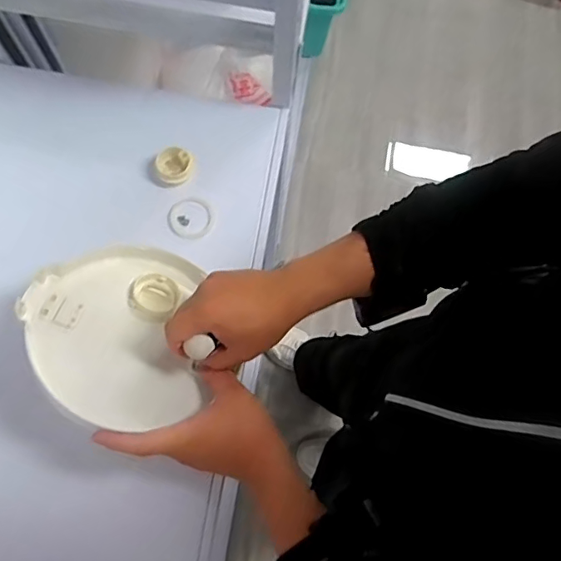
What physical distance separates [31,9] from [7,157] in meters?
0.195

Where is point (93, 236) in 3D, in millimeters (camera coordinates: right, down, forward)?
(-276, -65, 770)

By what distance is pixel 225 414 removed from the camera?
0.477 meters

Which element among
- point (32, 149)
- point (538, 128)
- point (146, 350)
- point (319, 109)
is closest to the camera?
point (146, 350)

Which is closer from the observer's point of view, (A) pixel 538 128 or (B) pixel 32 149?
(B) pixel 32 149

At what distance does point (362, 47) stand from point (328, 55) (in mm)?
474

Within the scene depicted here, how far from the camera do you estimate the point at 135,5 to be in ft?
2.009

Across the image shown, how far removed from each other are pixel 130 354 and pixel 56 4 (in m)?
0.424

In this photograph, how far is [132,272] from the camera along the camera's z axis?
1.920 feet

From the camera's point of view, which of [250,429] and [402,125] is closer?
[250,429]

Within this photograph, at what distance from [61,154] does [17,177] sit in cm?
6.8

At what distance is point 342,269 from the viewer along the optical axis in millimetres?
462

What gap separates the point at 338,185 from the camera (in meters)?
1.599

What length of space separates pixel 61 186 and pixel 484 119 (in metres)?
1.392

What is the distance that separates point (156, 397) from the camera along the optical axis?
50.4 centimetres

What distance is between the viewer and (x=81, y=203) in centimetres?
75.3

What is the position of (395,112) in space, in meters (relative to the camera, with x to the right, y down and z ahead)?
(0.423, -0.615, 1.909)

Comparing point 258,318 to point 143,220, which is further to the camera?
point 143,220

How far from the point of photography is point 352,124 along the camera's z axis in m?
1.888

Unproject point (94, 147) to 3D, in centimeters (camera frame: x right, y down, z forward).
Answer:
(-26.0, -18.6, 72.8)

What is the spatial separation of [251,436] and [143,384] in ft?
0.393

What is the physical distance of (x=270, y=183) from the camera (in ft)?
2.485

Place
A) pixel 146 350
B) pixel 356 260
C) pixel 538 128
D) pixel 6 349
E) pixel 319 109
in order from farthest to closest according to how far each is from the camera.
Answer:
pixel 319 109 → pixel 538 128 → pixel 6 349 → pixel 146 350 → pixel 356 260
